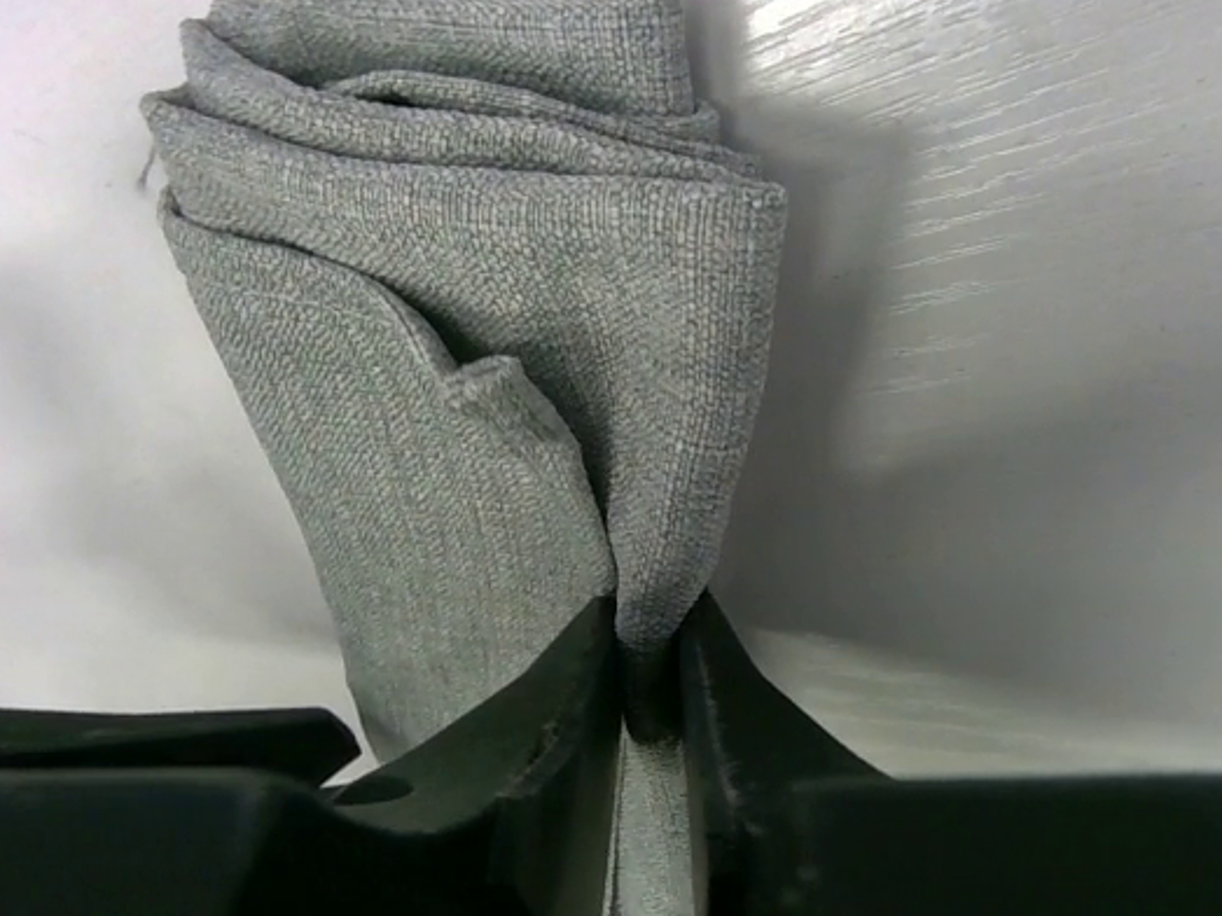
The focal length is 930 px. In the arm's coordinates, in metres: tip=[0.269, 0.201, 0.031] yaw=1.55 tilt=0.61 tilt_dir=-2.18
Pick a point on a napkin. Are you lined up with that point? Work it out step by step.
Napkin: pixel (496, 328)
Spot straight below the gripper: (672, 595)
Offset right in the image ≈ -0.019 m
Offset up in the image ≈ 0.048 m
Image right, in the arm's axes = (cos(yaw), sin(yaw)) = (cos(1.55), sin(1.55)) = (0.021, 1.000)
Image up, in the arm's axes = (-sin(yaw), cos(yaw)) = (-1.000, 0.021)
Move = offset right · image right + offset up · image up = -0.019 · (0.021, 1.000) + 0.048 · (-1.000, 0.021) = (-0.048, -0.018) m
Target = tip + move = (0.269, 0.201) + (-0.048, -0.018) = (0.221, 0.183) m
Length of the move = √((-0.048)² + (-0.018)²) = 0.051 m
Lined up (within 0.02 m)? 0.051 ≥ 0.02, so no
